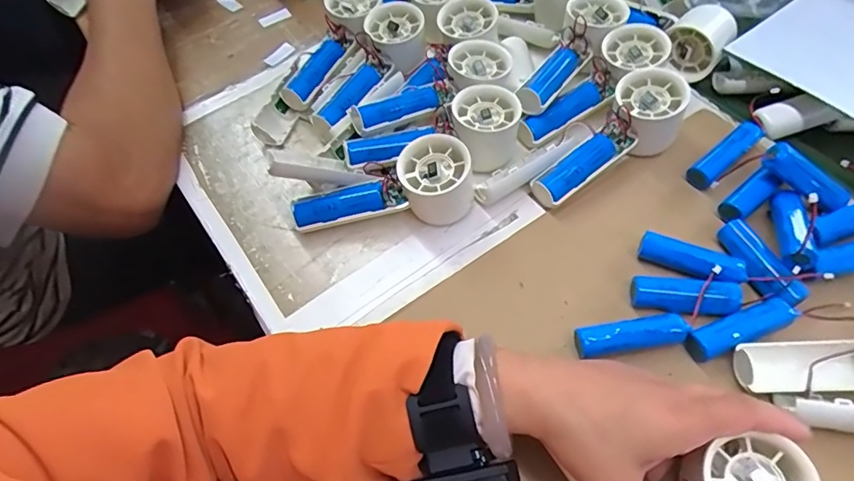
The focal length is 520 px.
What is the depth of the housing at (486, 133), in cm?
45.1
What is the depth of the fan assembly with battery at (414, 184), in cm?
42.4
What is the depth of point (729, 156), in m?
0.435
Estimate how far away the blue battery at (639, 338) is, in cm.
36.5
